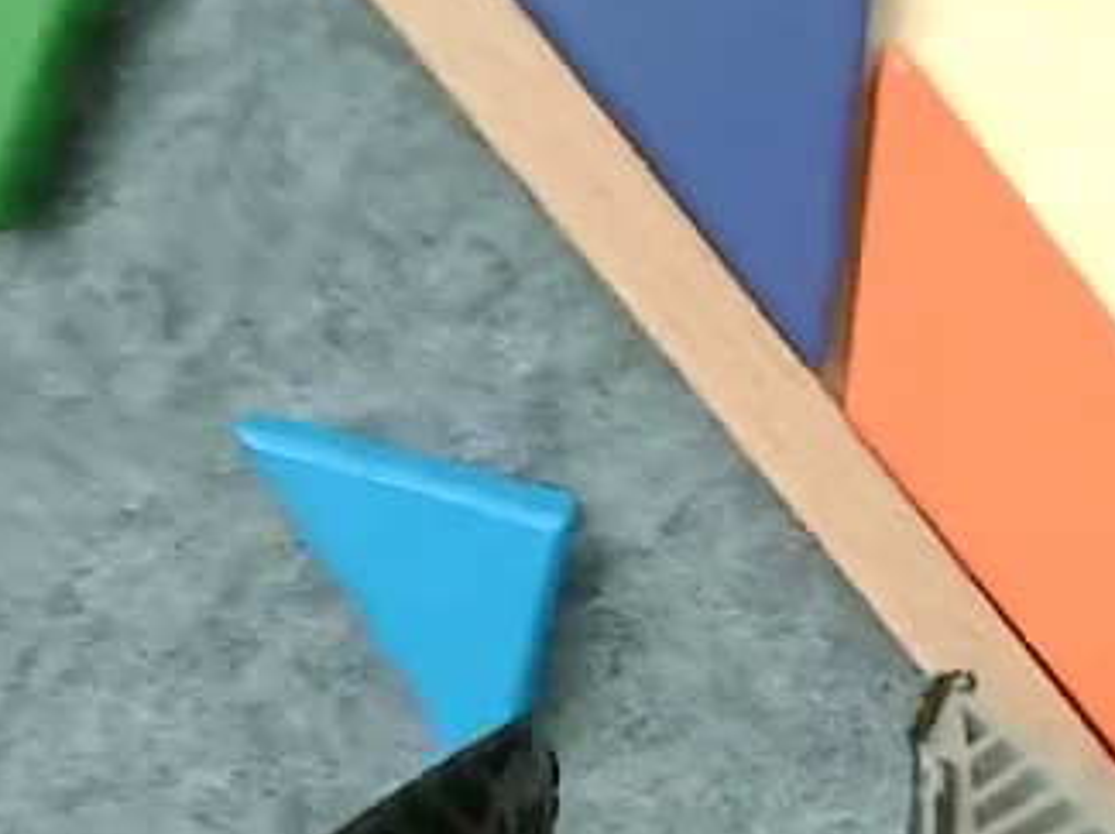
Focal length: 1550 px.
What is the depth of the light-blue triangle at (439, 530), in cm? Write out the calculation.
Actual size: about 2.1 cm
Opposite edges: (346, 590), (520, 480)
Size in pixels = sqrt((520 - 346)^2 + (590 - 480)^2) = 206 px
Distance = focal length * actual size / size in pixels = 1550 * 2.1 / 206 = 15.8 cm
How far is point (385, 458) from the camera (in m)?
0.156
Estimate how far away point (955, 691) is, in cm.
12.3
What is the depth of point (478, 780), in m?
0.119
